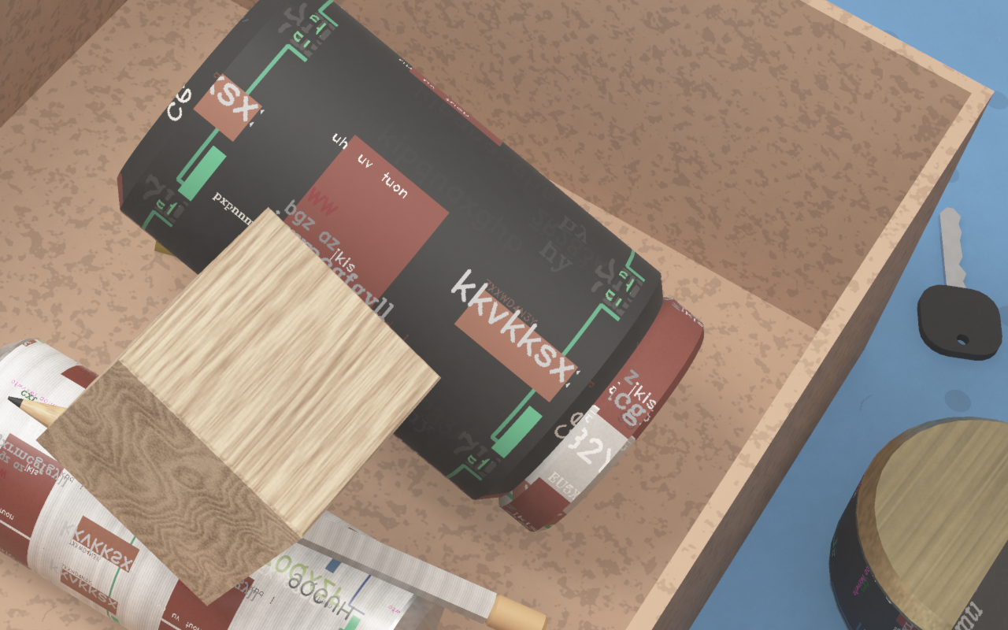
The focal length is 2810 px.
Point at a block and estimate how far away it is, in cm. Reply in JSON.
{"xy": [240, 410], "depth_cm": 65.7}
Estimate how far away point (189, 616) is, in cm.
71.2
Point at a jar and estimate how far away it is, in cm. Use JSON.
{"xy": [424, 250], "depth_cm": 73.3}
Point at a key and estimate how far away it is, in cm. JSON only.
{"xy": [957, 305], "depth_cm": 88.1}
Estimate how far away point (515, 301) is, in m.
0.736
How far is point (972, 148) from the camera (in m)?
0.929
